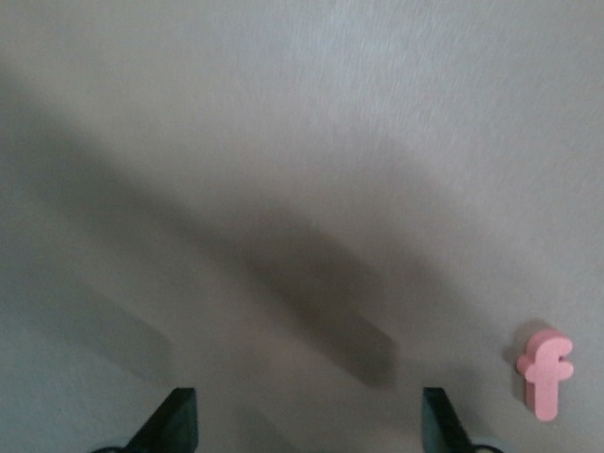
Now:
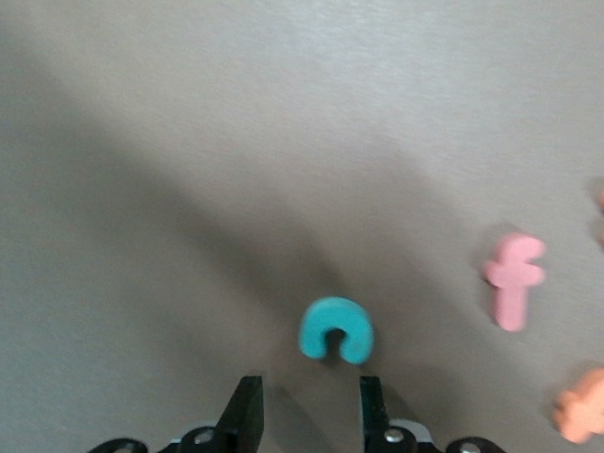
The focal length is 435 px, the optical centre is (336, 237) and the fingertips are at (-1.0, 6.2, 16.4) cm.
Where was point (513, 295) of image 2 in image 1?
[548, 390]
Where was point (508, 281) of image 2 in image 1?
[542, 377]
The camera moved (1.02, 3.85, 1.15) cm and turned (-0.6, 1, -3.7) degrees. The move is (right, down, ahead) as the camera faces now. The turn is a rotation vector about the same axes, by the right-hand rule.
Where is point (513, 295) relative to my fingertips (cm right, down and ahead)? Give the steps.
Match in image 1: (548, 390)
Lens distortion: small
With the camera's turn undone = (548, 390) rotated by (0.6, -1, 3.7) degrees = (528, 397)
Parallax in y = 397 − 295 = 102 px
Pixels from centre = 397 − 237 = 160 px
Depth = (focal length × move down − pixels from centre × move ahead) ÷ parallax = (435 × 3.85 − 160 × 1.15) ÷ 102 = (1674.75 − 184) ÷ 102 = 1490.75 ÷ 102 = 14.6 cm
Right of the camera = (x − centre x) × depth ÷ focal length = (513 − 336) × 14.6 ÷ 435 = 5.9 cm
Down from the camera = (y − centre y) × depth ÷ focal length = (295 − 237) × 14.6 ÷ 435 = 1.9 cm
From the fingertips = (right, down, depth) − fingertips = (5.9, 1.9, 14.6) − (-1.0, 6.2, 16.4) = (6.9, -4.3, -1.8) cm
Is that point where the fingertips would close? no
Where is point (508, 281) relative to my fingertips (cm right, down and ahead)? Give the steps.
Match in image 1: (542, 377)
Lens distortion: small
With the camera's turn undone = (542, 377) rotated by (0.6, -1, 3.7) degrees = (523, 384)
Parallax in y = 384 − 281 = 103 px
Pixels from centre = 384 − 237 = 147 px
Depth = (focal length × move down − pixels from centre × move ahead) ÷ parallax = (435 × 3.85 − 147 × 1.15) ÷ 103 = (1674.75 − 169.05) ÷ 103 = 1505.7 ÷ 103 = 14.6 cm
Right of the camera = (x − centre x) × depth ÷ focal length = (508 − 336) × 14.6 ÷ 435 = 5.8 cm
Down from the camera = (y − centre y) × depth ÷ focal length = (281 − 237) × 14.6 ÷ 435 = 1.5 cm
From the fingertips = (right, down, depth) − fingertips = (5.8, 1.5, 14.6) − (-1.0, 6.2, 16.4) = (6.8, -4.7, -1.8) cm
Is that point where the fingertips would close? no
